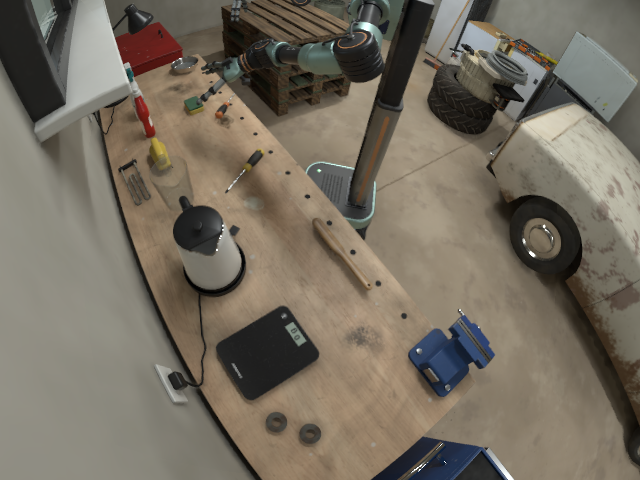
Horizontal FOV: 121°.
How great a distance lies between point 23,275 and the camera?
20.8cm

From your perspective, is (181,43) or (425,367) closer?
(425,367)

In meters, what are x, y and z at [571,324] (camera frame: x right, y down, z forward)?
(2.052, 0.690, 1.805)

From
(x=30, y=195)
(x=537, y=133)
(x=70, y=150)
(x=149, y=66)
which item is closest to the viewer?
(x=30, y=195)

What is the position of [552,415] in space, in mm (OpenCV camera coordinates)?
(1646, 1242, 1438)

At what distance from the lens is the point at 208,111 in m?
1.15

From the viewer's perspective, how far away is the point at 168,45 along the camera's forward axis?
1484mm

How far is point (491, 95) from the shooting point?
88.70 inches

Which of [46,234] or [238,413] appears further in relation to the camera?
[238,413]

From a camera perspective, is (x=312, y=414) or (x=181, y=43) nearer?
(x=312, y=414)

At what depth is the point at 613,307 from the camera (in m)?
1.30

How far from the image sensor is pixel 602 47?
181.6 cm

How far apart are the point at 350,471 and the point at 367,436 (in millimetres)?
103

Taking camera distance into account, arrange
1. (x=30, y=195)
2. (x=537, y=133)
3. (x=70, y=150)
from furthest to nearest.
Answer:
(x=537, y=133) > (x=70, y=150) > (x=30, y=195)

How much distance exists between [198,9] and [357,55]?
4.19 m

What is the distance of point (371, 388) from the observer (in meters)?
0.71

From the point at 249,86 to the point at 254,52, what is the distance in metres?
2.24

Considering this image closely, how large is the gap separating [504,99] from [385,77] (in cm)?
179.9

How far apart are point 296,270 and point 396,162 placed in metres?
1.81

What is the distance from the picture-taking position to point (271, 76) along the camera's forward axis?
219.3 centimetres

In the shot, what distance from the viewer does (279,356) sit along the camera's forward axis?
0.71m

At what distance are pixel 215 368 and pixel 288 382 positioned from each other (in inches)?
7.38

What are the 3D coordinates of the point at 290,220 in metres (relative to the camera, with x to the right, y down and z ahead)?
(-0.090, -0.060, 0.925)
